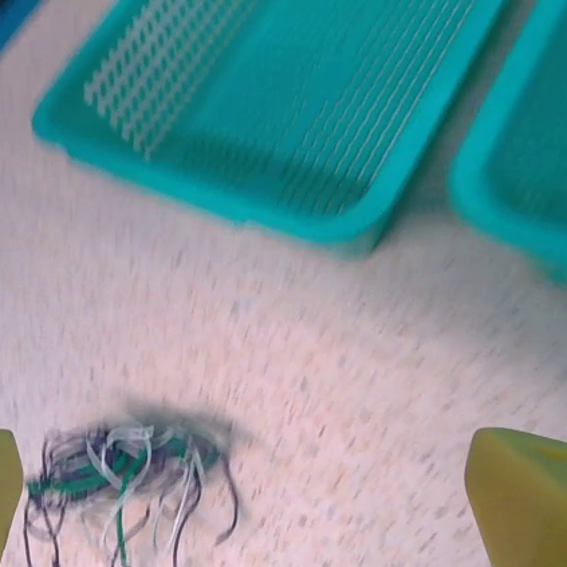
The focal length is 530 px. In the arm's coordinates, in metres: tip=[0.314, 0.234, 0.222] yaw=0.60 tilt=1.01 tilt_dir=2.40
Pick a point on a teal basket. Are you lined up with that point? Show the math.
Teal basket: pixel (268, 81)
Spot straight below the gripper: (385, 517)
Gap right in the picture: about -0.047 m
Gap up in the picture: about 0.324 m
Picture right, in the arm's axes = (cos(yaw), sin(yaw)) = (cos(0.60), sin(0.60)) = (0.825, 0.565)
Picture up, in the arm's axes = (-sin(yaw), cos(yaw)) = (-0.565, 0.825)
Move = gap right * picture right + gap up * picture up = -0.047 * (0.825, 0.565) + 0.324 * (-0.565, 0.825) = (-0.222, 0.241) m
Goal = tip + move = (0.314, 0.234) + (-0.222, 0.241) = (0.092, 0.475) m
Distance to move = sqrt((-0.222)^2 + 0.241^2) = 0.328 m
Lined up (within 0.02 m)? 0.328 >= 0.02, so no
